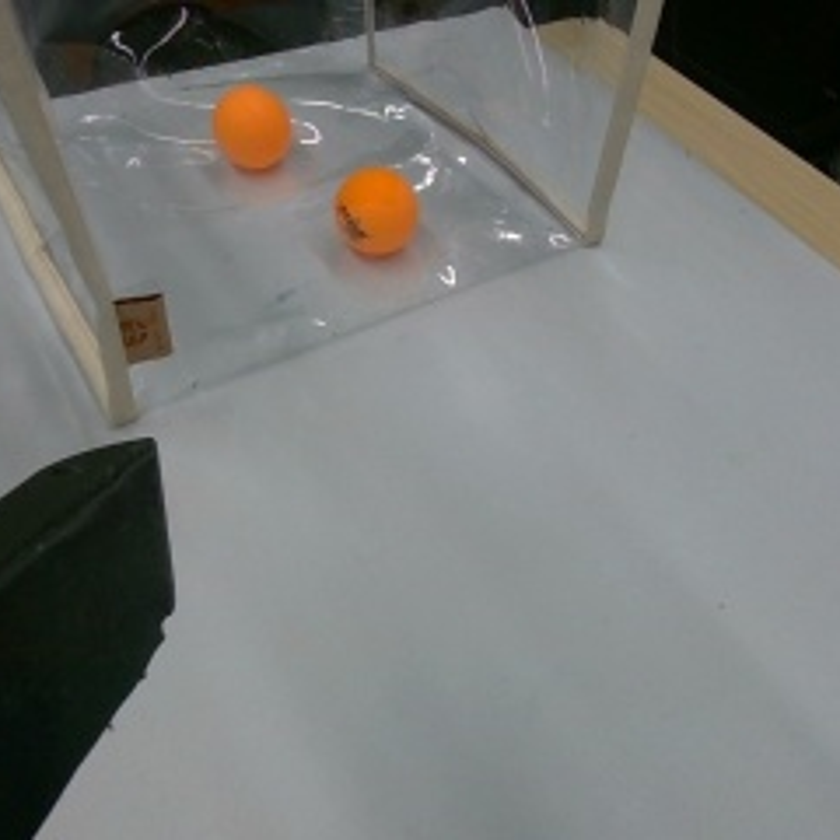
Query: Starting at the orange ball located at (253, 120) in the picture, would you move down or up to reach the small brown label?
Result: down
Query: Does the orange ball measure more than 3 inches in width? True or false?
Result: false
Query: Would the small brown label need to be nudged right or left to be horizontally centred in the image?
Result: right
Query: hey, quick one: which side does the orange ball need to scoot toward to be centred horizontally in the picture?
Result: right
